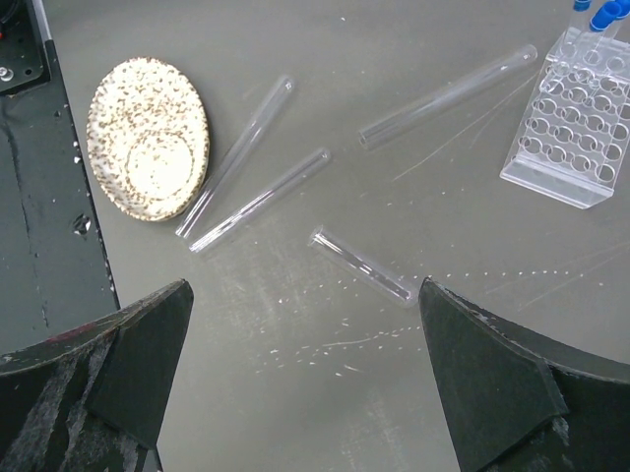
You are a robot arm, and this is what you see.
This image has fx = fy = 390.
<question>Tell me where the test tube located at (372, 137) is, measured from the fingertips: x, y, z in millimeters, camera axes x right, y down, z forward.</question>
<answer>(56, -113, 201)</answer>
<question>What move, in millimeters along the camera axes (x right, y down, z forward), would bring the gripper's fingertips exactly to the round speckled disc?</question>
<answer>(-154, -128, 214)</answer>
